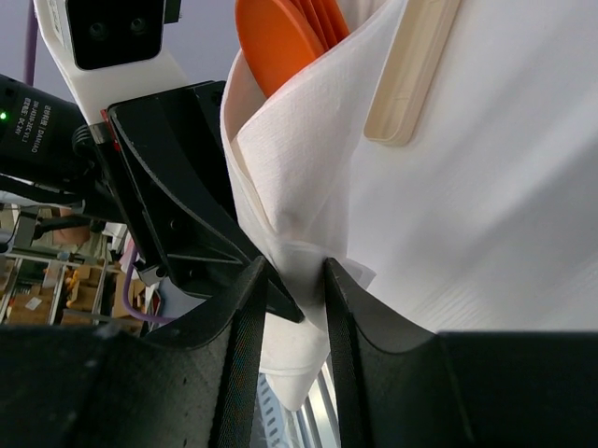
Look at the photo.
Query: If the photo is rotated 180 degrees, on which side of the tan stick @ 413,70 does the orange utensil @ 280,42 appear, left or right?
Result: Right
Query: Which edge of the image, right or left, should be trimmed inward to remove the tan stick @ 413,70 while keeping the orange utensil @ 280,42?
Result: Right
